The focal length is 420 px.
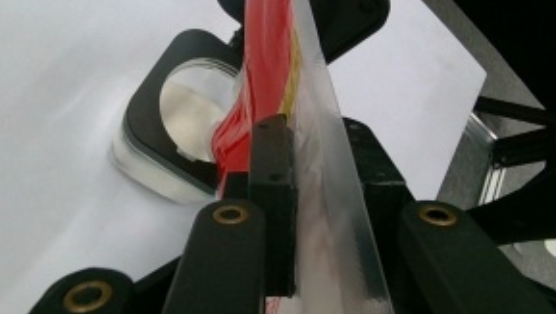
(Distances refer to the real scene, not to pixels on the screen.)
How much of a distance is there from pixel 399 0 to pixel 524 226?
1.028ft

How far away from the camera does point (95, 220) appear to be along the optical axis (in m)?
0.26

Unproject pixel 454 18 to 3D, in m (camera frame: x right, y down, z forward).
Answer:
(0.591, -0.464, 1.395)

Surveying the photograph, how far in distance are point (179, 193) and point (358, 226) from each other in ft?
0.67

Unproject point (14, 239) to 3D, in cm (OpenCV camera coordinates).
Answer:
(-15.0, 4.7, 23.3)

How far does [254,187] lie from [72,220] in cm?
20.8

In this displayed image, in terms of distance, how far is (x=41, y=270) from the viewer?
0.24 meters

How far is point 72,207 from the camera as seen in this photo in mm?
251

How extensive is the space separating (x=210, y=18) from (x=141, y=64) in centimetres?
6.9

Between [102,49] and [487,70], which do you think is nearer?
[102,49]

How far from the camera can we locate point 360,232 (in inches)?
3.01

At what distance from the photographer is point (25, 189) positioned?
24.1cm

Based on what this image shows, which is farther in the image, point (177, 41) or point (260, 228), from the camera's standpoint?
point (177, 41)

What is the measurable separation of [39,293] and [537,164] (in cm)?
175.8

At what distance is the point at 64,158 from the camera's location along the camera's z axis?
253 millimetres

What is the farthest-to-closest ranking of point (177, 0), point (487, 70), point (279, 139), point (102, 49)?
point (487, 70) > point (177, 0) > point (102, 49) > point (279, 139)

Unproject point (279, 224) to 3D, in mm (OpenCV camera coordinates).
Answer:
(0, 13, 84)

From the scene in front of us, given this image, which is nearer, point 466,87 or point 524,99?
point 466,87

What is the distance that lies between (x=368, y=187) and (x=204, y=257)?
35mm

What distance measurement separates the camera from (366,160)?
9.0cm

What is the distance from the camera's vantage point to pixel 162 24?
11.84 inches

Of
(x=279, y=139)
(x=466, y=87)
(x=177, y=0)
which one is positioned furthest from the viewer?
(x=466, y=87)

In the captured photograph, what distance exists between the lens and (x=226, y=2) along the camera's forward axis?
214mm
